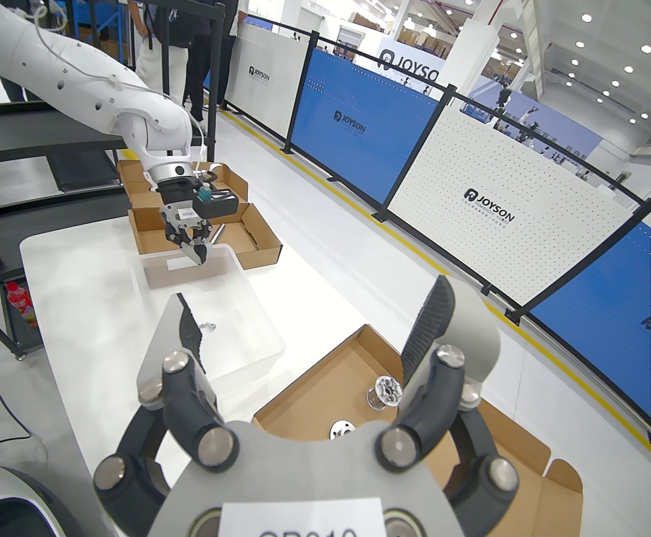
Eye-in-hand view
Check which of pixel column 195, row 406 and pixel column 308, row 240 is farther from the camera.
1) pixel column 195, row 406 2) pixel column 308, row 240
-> 2)
